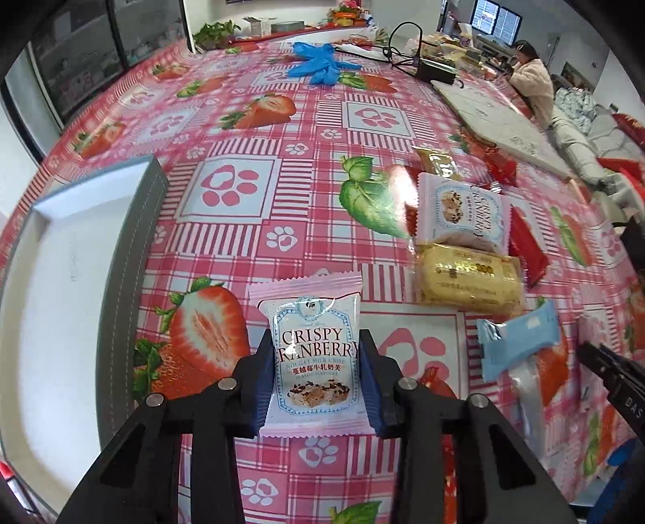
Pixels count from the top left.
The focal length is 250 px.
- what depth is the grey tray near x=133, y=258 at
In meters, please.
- About 0.122m
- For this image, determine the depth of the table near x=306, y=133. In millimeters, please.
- About 204mm
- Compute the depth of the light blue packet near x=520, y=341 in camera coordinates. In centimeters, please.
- About 11.2cm
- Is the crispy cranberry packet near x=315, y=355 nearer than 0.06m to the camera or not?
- Nope
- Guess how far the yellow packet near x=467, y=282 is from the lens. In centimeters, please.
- About 12.9cm
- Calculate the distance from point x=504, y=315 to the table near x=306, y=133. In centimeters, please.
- About 22.0cm
